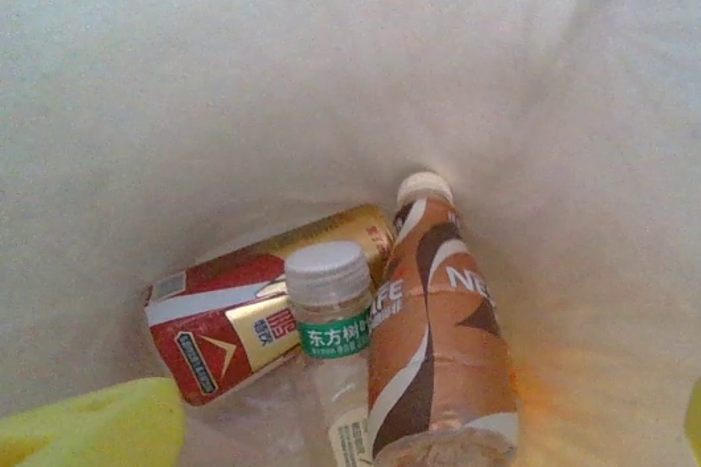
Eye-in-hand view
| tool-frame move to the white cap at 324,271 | Left 5.2 cm, down 6.8 cm and forward 14.7 cm |
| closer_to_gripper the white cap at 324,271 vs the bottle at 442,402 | The bottle |
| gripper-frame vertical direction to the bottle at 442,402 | Down |
